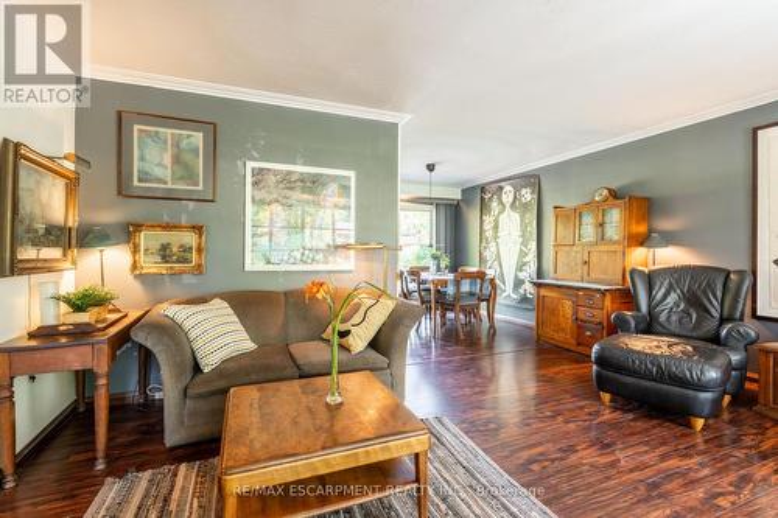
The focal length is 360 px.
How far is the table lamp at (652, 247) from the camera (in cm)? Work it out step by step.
Edge pixels: (665, 239), (648, 265)
Real size ≈ 33.3 cm
Apparent size = √((665 − 648)² + (265 − 239)²) = 31 px
Distance = focal length × real size ÷ apparent size = 360 × 33.3 ÷ 31 = 386.7 cm
